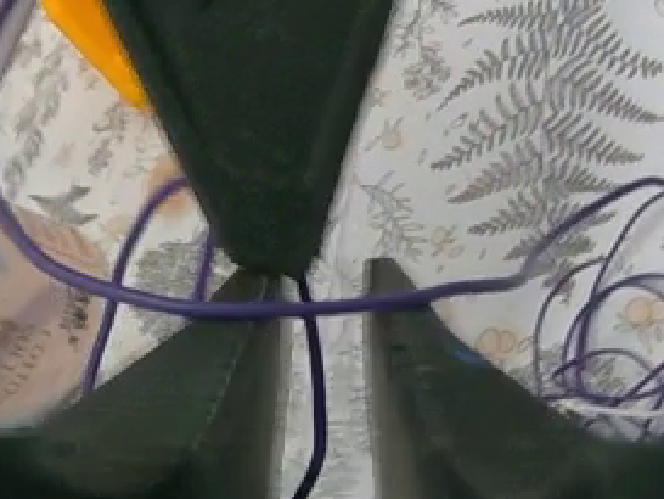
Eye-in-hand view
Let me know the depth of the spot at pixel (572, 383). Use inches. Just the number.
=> 14.2
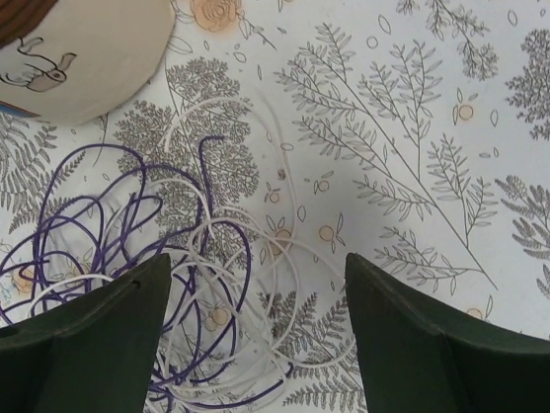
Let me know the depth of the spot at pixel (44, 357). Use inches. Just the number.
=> 2.4
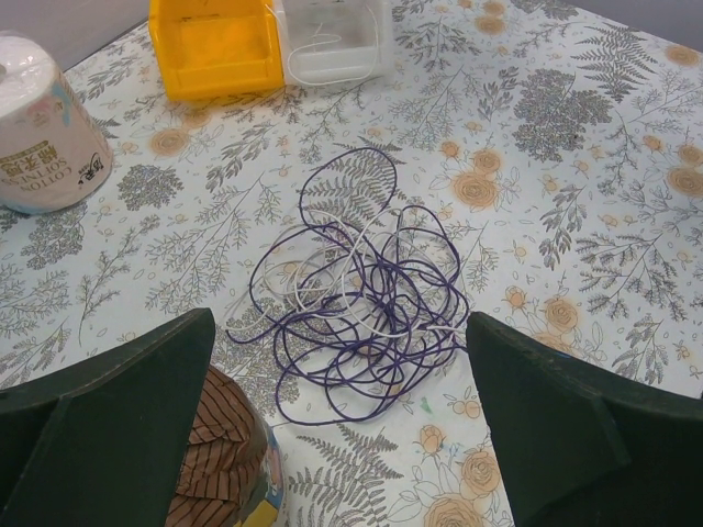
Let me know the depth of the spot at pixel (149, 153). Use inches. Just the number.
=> 17.2
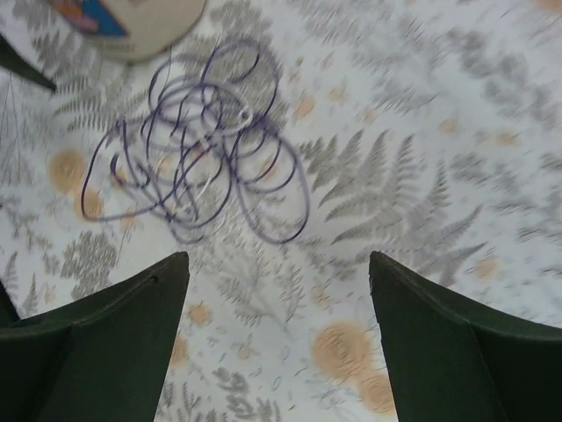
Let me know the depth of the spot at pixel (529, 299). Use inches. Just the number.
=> 9.5
